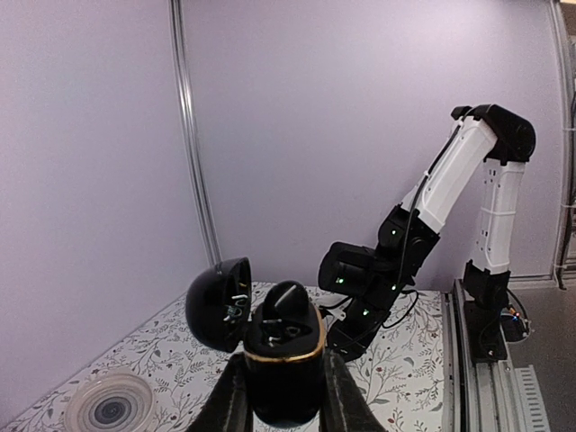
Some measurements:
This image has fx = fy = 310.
Input: Depth to the spot at pixel 166,193, please.
Output: ~81.8 cm
Input: From this vantage point, how far off is the spot at pixel 394,76?
Output: ~63.5 cm
Input: the depth at the spot at pixel 334,265?
Output: ~40.4 cm
Input: Of the spot at pixel 305,250 and the spot at pixel 94,300, which sits deeper in the scene?
Output: the spot at pixel 305,250
